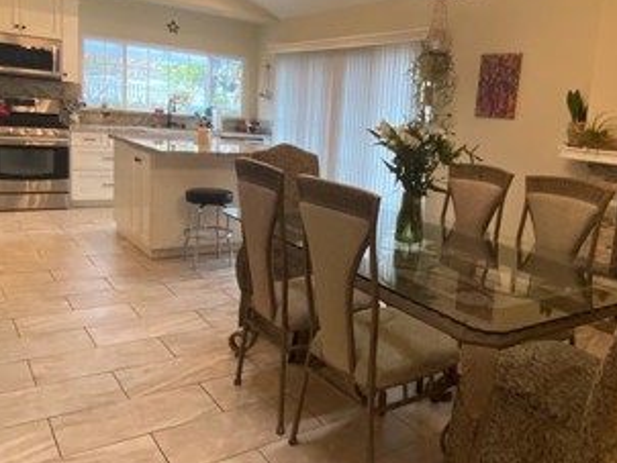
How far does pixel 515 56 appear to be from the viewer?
4255 mm

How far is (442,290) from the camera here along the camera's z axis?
1954 millimetres

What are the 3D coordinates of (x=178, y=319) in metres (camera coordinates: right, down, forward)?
(-0.75, 0.52, 3.56)

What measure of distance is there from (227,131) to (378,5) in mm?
3076

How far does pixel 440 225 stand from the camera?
9.86ft

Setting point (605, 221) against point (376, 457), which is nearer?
point (376, 457)

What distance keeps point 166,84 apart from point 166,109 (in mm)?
325

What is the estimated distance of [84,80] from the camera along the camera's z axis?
721cm

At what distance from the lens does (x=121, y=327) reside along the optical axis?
11.2 feet

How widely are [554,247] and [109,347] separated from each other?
2355 mm

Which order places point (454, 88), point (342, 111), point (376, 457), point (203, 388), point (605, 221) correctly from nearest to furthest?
point (376, 457)
point (203, 388)
point (605, 221)
point (454, 88)
point (342, 111)

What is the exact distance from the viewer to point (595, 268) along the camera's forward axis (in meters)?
2.40

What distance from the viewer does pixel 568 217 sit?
104 inches

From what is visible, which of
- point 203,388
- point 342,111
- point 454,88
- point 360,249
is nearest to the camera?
point 360,249

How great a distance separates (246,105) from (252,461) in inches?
260

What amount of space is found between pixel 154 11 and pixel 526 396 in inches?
275

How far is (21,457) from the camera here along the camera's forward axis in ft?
7.32

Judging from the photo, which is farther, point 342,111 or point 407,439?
point 342,111

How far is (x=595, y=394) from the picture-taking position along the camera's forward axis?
1.57 metres

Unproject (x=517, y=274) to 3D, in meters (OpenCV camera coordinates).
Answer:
(0.87, 0.17, 2.24)

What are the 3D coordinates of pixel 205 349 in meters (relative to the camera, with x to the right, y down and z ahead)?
(-0.52, 0.62, 3.15)

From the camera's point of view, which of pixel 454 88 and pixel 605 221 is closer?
pixel 605 221

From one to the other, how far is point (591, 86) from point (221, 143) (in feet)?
10.6
